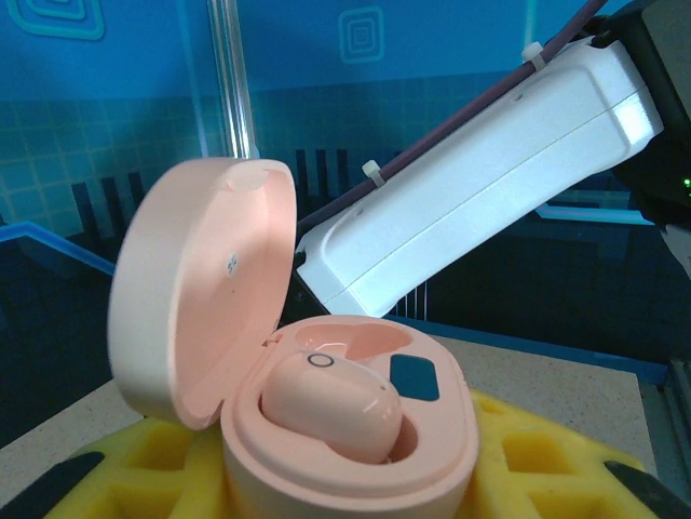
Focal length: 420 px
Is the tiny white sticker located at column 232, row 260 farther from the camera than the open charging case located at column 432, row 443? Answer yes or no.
Yes.
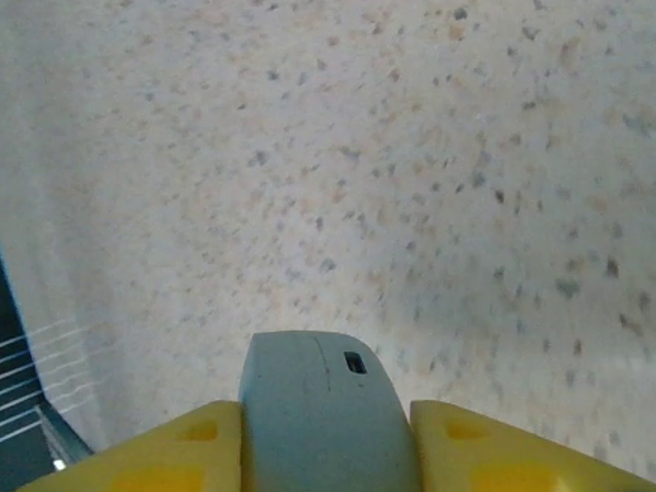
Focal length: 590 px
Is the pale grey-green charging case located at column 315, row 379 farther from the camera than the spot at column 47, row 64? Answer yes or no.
No.
